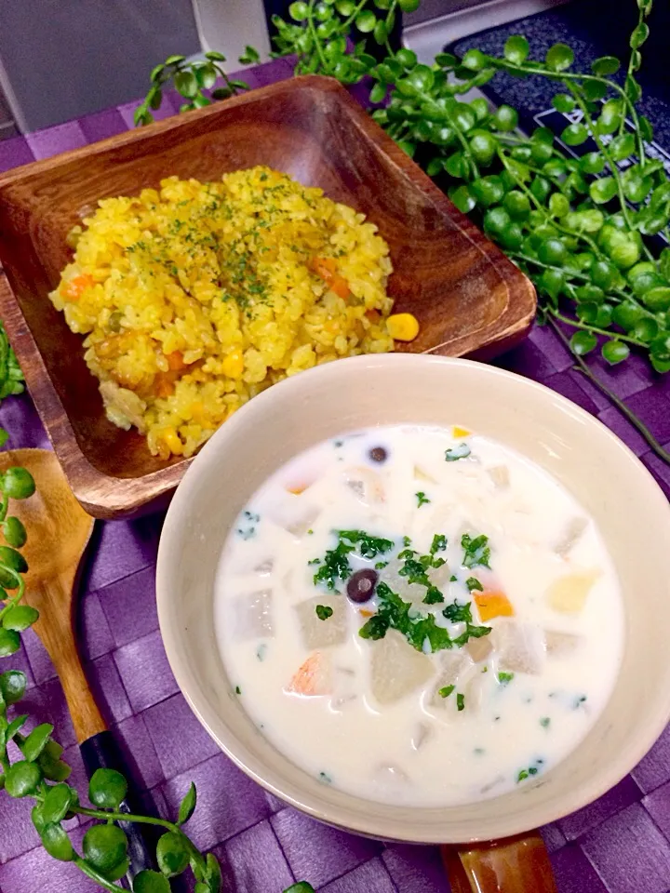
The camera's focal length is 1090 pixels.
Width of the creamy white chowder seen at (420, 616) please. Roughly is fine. 4 inches
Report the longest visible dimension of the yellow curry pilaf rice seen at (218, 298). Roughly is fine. 4 inches
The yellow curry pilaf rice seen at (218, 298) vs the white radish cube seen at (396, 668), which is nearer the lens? The white radish cube
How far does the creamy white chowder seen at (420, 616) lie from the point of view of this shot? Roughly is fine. 12 inches
